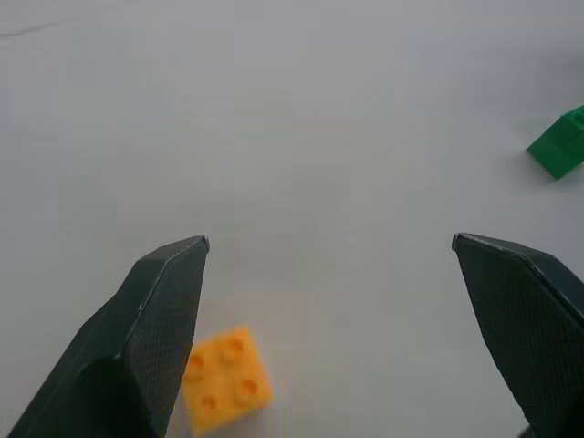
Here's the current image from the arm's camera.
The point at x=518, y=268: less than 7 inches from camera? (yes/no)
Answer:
Yes
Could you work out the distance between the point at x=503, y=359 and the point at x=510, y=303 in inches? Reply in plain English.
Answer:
Close to 0.5 inches.
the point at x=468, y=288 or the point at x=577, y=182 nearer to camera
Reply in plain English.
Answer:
Going with the point at x=468, y=288.
